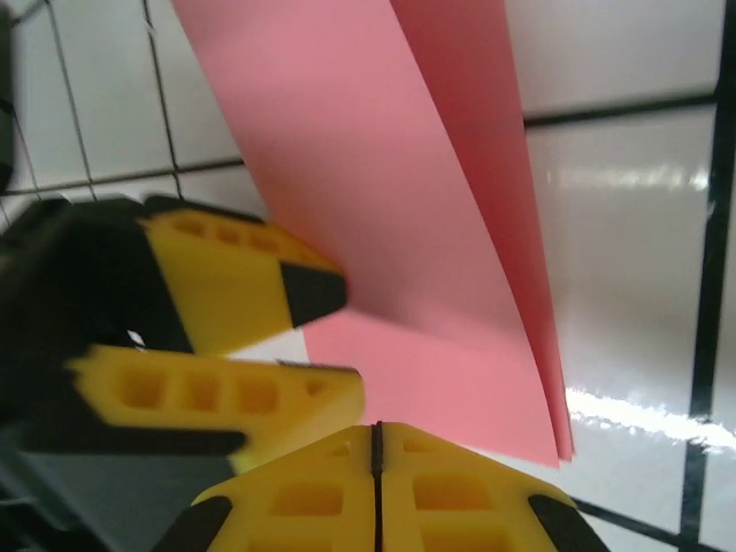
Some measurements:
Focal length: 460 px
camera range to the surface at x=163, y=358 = 3.9 in
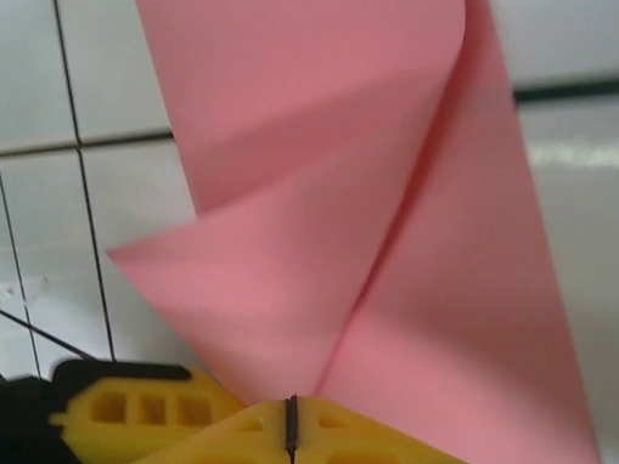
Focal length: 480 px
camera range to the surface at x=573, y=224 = 3.4 in
